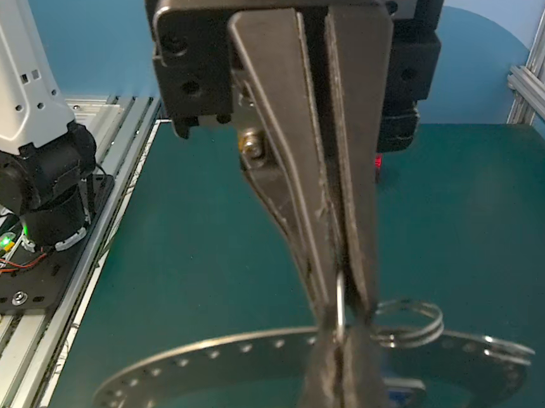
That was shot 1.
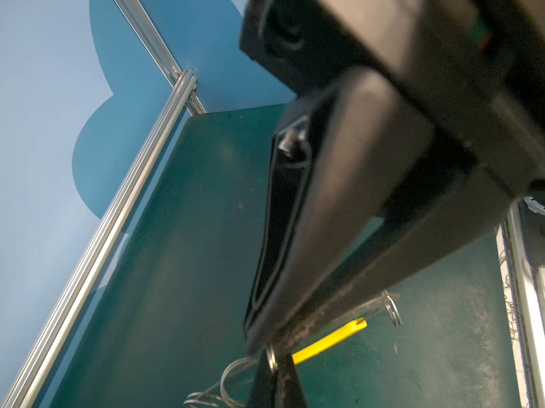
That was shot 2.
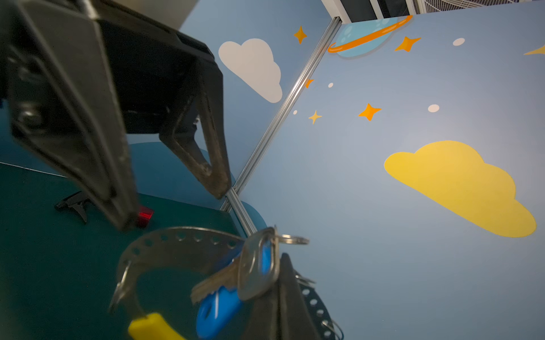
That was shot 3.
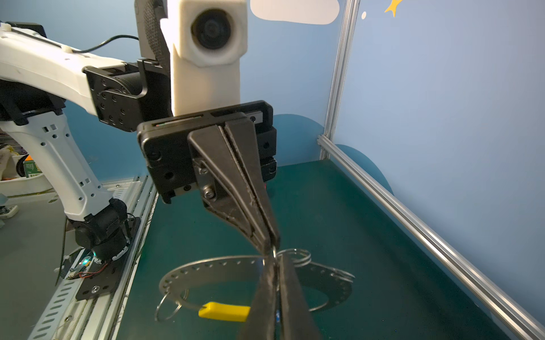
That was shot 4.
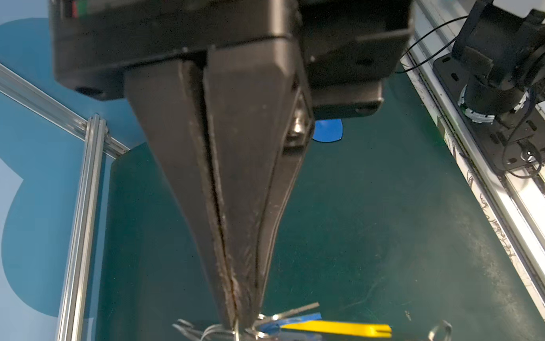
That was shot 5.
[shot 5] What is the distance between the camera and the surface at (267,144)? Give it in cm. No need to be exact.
around 7 cm
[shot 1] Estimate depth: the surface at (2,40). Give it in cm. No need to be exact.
around 39 cm
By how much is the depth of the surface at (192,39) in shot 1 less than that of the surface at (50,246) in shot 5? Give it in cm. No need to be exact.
36 cm
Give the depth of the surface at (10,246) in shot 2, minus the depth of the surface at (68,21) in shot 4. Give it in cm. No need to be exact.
-15 cm
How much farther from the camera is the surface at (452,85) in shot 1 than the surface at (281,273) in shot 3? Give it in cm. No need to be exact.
72 cm
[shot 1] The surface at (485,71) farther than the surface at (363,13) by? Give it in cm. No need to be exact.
around 66 cm
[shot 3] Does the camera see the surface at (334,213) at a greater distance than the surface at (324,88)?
no
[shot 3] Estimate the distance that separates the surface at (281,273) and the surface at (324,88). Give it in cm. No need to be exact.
around 78 cm
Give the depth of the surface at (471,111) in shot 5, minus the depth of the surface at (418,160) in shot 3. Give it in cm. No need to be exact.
-6 cm
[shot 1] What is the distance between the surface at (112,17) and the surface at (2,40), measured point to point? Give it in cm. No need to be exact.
around 39 cm
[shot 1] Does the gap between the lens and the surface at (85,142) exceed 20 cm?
yes
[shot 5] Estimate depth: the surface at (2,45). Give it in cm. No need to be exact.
around 49 cm
